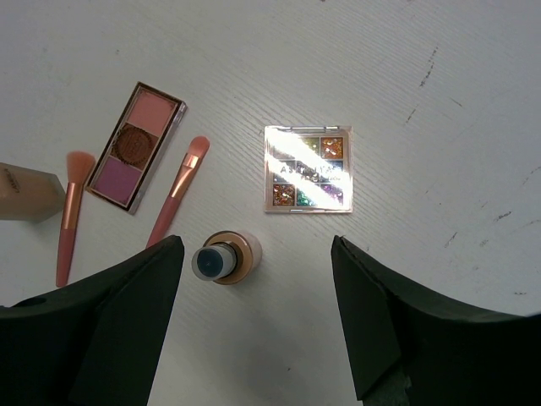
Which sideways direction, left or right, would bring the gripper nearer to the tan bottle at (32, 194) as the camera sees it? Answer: left
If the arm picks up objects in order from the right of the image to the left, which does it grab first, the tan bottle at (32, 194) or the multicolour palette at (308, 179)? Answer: the multicolour palette
